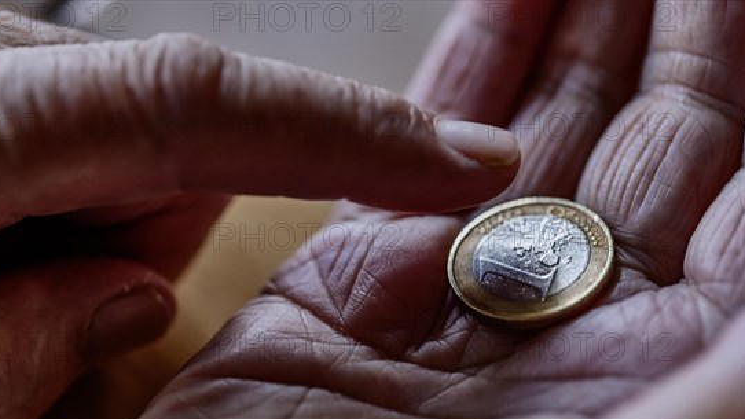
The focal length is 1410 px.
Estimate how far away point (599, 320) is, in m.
0.181
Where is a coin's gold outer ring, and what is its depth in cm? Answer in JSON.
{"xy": [551, 302], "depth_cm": 18.7}
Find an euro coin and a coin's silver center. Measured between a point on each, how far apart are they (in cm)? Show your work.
Euro coin: pixel (532, 261), depth ≈ 19.6 cm
Coin's silver center: pixel (531, 257), depth ≈ 19.7 cm
Difference in the image plane ≈ 0.1 cm
Depth difference = 19.7 − 19.6 = 0.1 cm
Distance = √(difference in the image plane² + depth difference²) = √(0.1² + 0.1²) = 0.1 cm
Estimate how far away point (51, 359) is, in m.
0.201
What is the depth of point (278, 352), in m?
0.186
